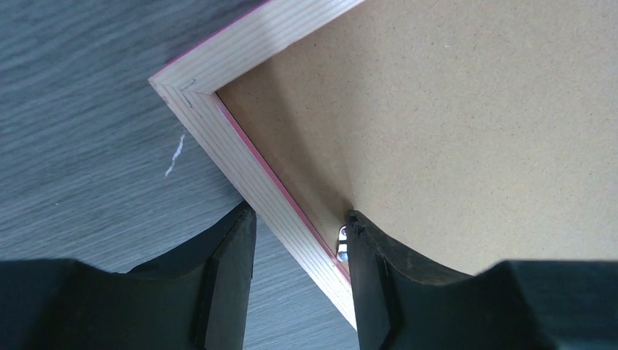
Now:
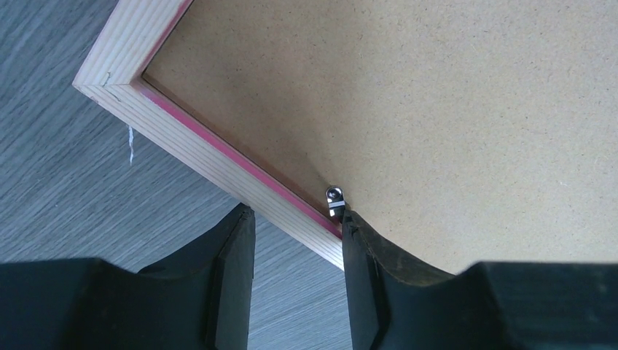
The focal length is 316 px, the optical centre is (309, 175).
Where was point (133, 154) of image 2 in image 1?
[172, 169]
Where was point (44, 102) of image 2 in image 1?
[99, 99]
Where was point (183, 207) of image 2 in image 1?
[201, 227]
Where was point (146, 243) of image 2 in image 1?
[143, 258]
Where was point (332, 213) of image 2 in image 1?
[341, 253]
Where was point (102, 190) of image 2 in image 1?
[120, 197]
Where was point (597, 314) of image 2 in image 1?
on the gripper
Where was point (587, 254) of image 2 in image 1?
hidden
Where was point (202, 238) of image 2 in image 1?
on the gripper
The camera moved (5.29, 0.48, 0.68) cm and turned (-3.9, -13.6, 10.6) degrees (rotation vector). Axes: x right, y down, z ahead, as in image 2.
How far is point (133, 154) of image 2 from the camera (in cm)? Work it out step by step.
Same point in image 1: (172, 169)
Lens distortion: small
With the camera's turn undone = (172, 169) rotated by (3.9, 13.6, -10.6) degrees = (253, 166)
Parallax in x = 253 − 133 = 120 px
Pixels from centre = 253 − 309 = -56 px
Depth = (focal length × move right − pixels from centre × move ahead) / parallax = (316 × 5.29 − (-56) × 0.68) / 120 = (1671.64 − (-38.08)) / 120 = 1709.72 / 120 = 14.2 cm
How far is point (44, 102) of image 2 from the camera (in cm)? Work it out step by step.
Same point in image 1: (99, 99)
Lens distortion: small
With the camera's turn undone = (99, 99) rotated by (3.9, 13.6, -10.6) degrees = (181, 116)
Parallax in x = 181 − 44 = 137 px
Pixels from centre = 181 − 309 = -128 px
Depth = (focal length × move right − pixels from centre × move ahead) / parallax = (316 × 5.29 − (-128) × 0.68) / 137 = (1671.64 − (-87.04)) / 137 = 1758.68 / 137 = 12.8 cm
